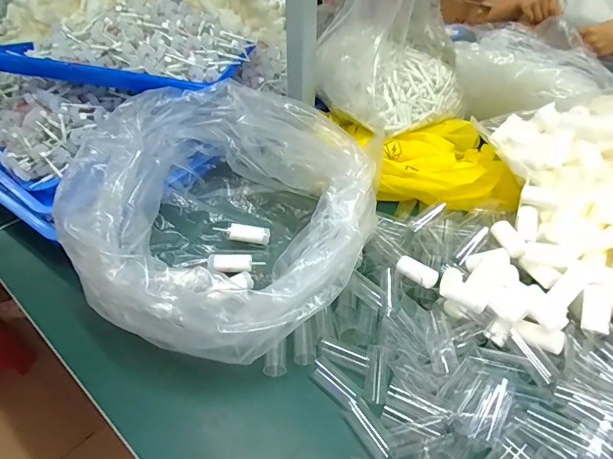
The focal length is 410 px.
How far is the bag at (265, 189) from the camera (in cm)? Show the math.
Endpoints: (54, 220), (377, 220)
Real size ≈ 34.7 cm
Apparent size = 377 − 54 = 323 px
Distance from the camera = focal length × real size ÷ apparent size = 410 × 34.7 ÷ 323 = 44.0 cm
